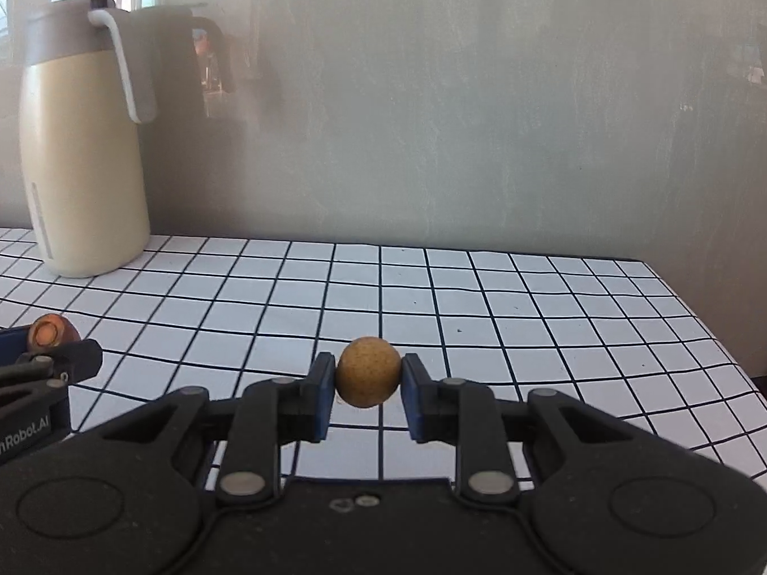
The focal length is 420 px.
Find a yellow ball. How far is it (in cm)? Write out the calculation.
Pixel: (367, 378)
Endpoints: (363, 407), (373, 337)
Apparent size = √((373 - 363)² + (407 - 337)²) = 71 px
Real size ≈ 2.4 cm
Depth = focal length · real size / apparent size = 420 · 2.4 / 71 = 14.2 cm
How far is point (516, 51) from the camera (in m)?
0.378
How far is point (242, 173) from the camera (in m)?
0.447
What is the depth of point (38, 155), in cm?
29.2
